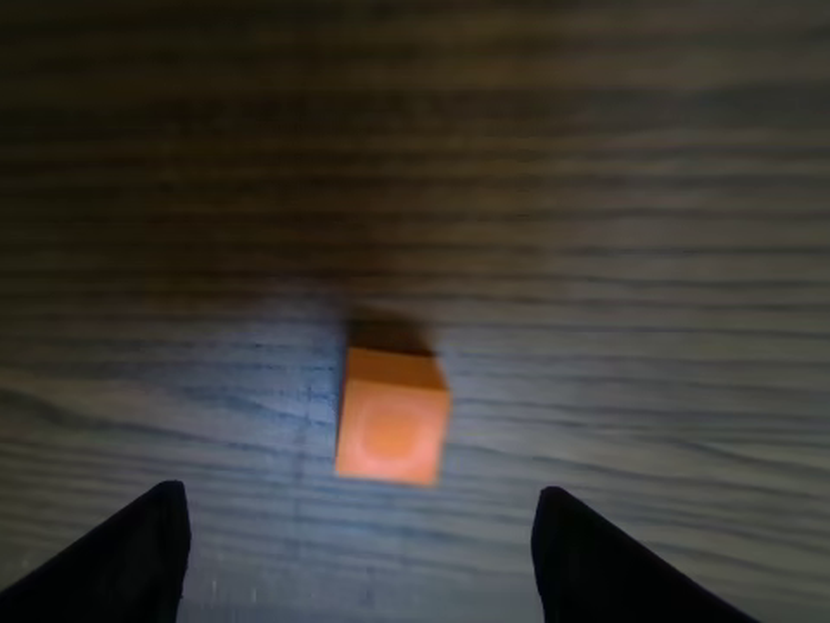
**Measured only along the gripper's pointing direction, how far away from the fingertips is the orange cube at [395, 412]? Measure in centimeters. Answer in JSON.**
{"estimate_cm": 3.9}

